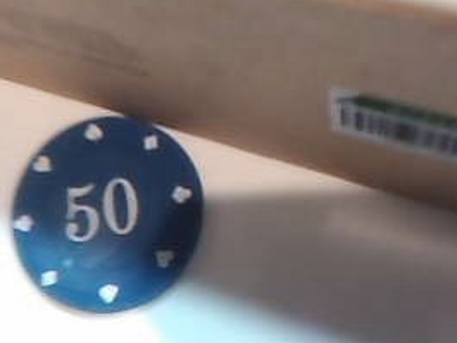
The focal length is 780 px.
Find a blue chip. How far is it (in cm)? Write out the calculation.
Position in the image: (111, 200)
Edge pixels: (107, 118), (107, 311)
Size in pixels = 311 - 118 = 193 px
Actual size: about 3.8 cm
Distance = focal length * actual size / size in pixels = 780 * 3.8 / 193 = 15.4 cm
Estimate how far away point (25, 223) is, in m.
0.157
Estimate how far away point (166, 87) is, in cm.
13.6
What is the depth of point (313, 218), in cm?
14.4
